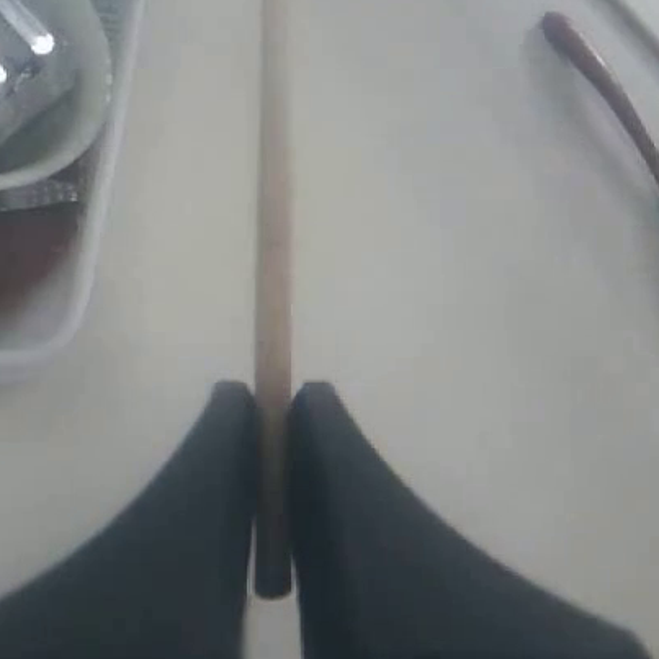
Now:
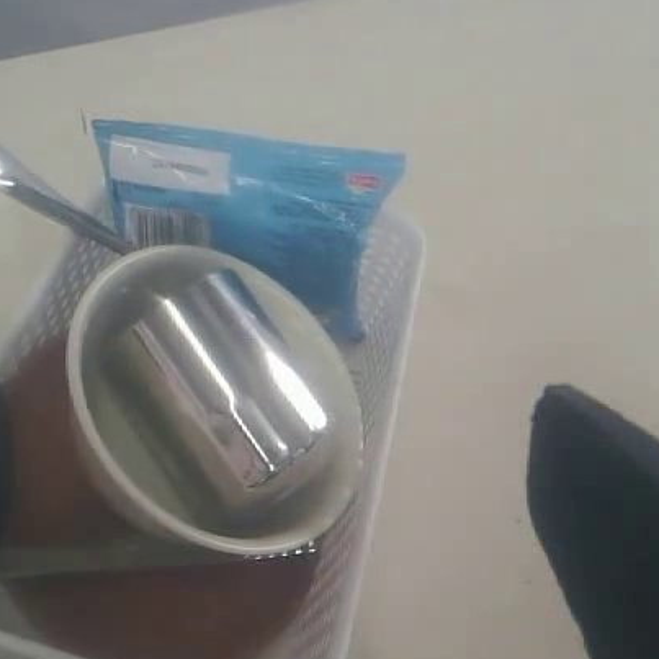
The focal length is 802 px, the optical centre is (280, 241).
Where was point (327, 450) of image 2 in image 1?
[59, 77]
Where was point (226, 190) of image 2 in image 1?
out of view
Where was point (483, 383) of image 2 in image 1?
[258, 18]
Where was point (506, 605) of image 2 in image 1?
[280, 232]
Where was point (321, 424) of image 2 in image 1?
[47, 45]
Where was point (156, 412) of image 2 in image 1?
out of view
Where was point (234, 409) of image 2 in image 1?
out of view
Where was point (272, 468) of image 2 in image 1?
out of view
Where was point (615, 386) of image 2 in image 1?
[395, 14]
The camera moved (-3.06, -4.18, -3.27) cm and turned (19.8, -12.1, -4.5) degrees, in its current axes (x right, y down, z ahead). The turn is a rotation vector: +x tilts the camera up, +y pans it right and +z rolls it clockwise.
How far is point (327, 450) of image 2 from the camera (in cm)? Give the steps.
Same point in image 1: (59, 77)
Lens distortion: small
Corrected for the turn = (59, 77) rotated by (-19.8, 12.1, 4.5) degrees = (239, 349)
Shift in y = 349 − 450 = -101 px
Pixels from centre = 349 − 241 = 108 px
Depth = (focal length × move down − pixels from centre × move ahead) / shift = (802 × (-4.18) − 108 × (-3.27)) / (-101) = (-3352.36 − (-353.16)) / (-101) = -2999.2 / (-101) = 29.7 cm
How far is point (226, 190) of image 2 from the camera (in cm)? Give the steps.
Same point in image 1: out of view, so can't triangulate
Estimated depth ≈ 31.9 cm
